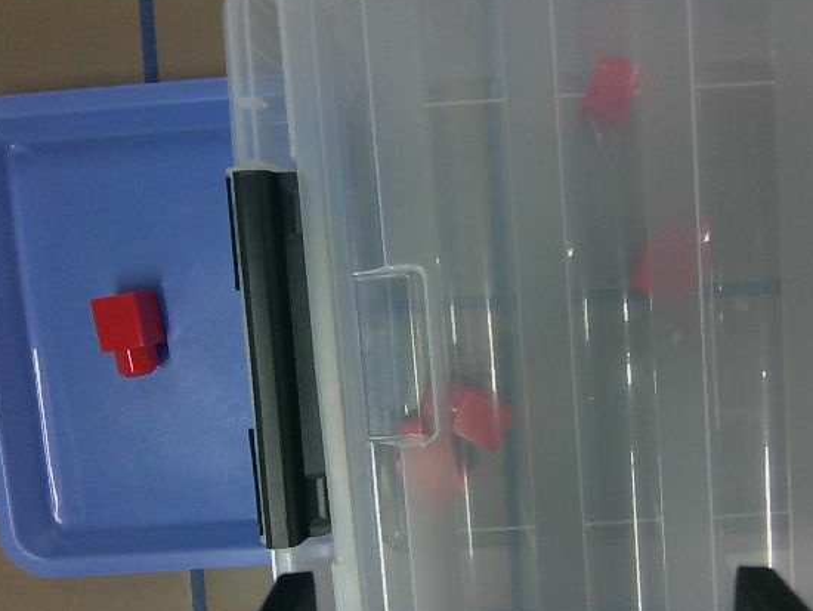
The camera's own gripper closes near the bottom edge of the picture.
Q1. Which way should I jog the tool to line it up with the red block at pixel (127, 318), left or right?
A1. left

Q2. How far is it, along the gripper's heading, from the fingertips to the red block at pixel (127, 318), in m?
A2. 0.304m

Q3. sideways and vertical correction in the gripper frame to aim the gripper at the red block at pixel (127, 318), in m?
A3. left by 0.241m / up by 0.038m

